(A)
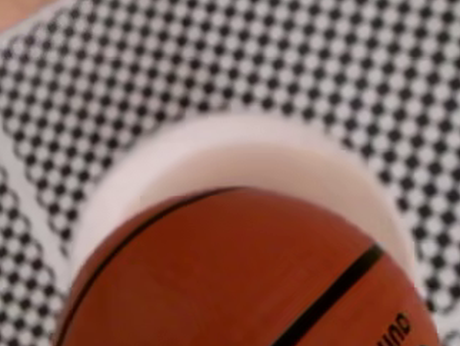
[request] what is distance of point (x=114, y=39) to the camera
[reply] 25.1 centimetres
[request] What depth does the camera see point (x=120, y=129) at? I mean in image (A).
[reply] 25.0 centimetres
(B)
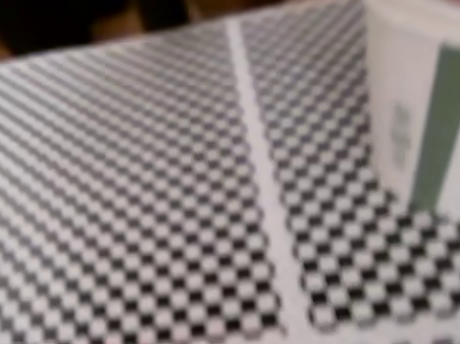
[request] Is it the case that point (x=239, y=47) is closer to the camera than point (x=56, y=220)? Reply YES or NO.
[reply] NO
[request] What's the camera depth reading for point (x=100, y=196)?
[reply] 22.1 centimetres
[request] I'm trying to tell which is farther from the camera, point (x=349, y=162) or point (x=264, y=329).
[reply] point (x=349, y=162)
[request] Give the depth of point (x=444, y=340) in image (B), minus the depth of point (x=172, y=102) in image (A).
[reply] -8.5 centimetres
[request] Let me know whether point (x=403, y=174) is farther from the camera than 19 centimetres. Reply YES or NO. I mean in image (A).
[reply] YES
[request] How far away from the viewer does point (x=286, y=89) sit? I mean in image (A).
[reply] 24.9 centimetres
